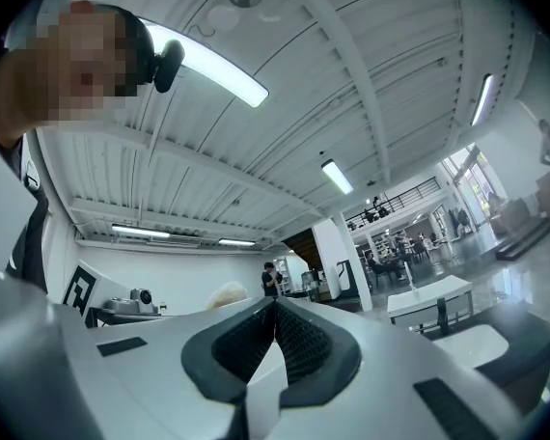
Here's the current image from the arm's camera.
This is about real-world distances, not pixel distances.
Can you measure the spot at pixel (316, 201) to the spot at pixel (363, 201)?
125.2 cm
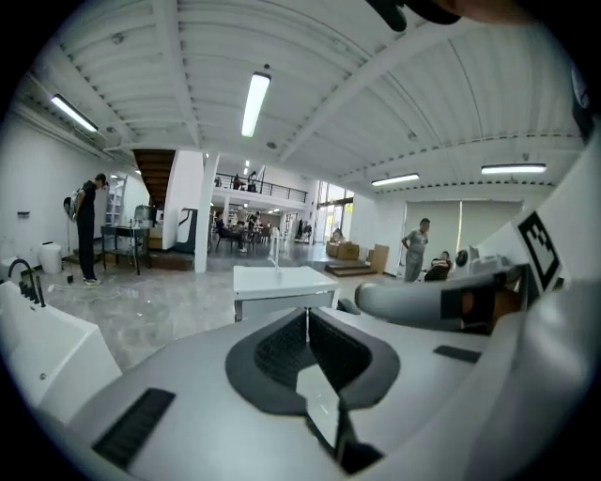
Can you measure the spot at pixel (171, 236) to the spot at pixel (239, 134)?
265.8 cm
